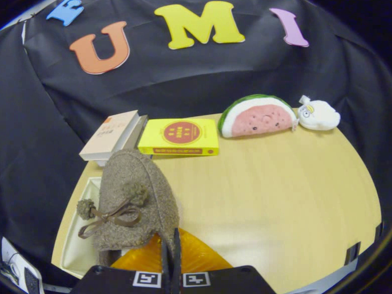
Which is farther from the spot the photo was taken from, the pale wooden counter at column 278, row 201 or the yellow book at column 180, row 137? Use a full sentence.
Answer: Given the pale wooden counter at column 278, row 201 and the yellow book at column 180, row 137, the farther one from the lens is the yellow book.
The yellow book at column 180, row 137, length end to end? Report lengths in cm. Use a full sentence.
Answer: Tip to tip, the yellow book at column 180, row 137 measures about 26.5 cm.
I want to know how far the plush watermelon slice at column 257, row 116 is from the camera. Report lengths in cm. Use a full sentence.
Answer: The distance from the camera to the plush watermelon slice at column 257, row 116 is 48.5 cm.
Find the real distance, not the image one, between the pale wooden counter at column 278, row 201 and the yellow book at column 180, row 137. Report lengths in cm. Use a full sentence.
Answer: A straight line from the pale wooden counter at column 278, row 201 to the yellow book at column 180, row 137 would be 38.6 cm long.
